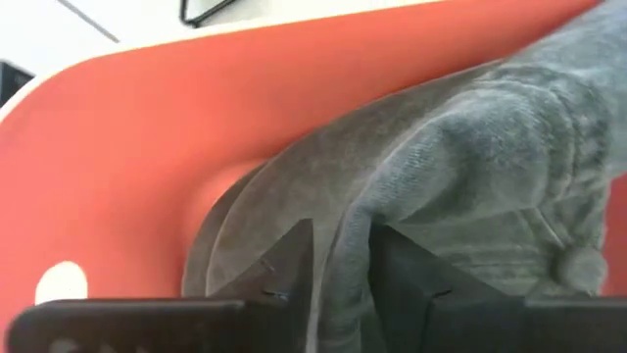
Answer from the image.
Which is the shorter reach from the fingertips, the orange basket seen at (147, 147) or the hat seen at (470, 147)? the hat
